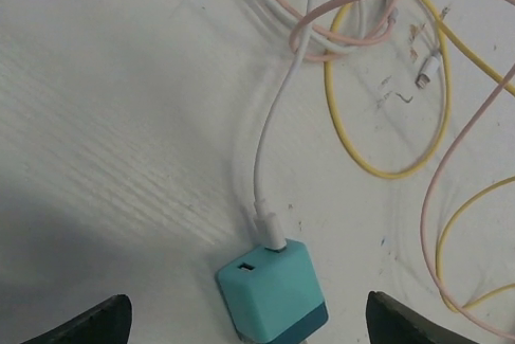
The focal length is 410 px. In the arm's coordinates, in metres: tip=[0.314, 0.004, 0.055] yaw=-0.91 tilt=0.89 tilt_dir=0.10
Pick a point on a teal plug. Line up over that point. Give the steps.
Teal plug: pixel (271, 290)
Going straight down, the gripper lands at: (194, 273)
Offset right in the image ~ 0.024 m
Offset up in the image ~ -0.006 m
Image right, in the arm's axes = (cos(yaw), sin(yaw)) = (cos(-0.91), sin(-0.91)) = (0.614, -0.790)
Image up, in the arm's axes = (-sin(yaw), cos(yaw)) = (0.790, 0.614)
Move = offset right * image right + offset up * image up = 0.024 * (0.614, -0.790) + (-0.006) * (0.790, 0.614) = (0.010, -0.023) m
Target = tip + move = (0.314, 0.004) + (0.010, -0.023) = (0.324, -0.019) m
Distance to move = sqrt(0.010**2 + (-0.023)**2) = 0.025 m
Lined up to begin with (within 0.02 m)? 0.025 >= 0.02, so no
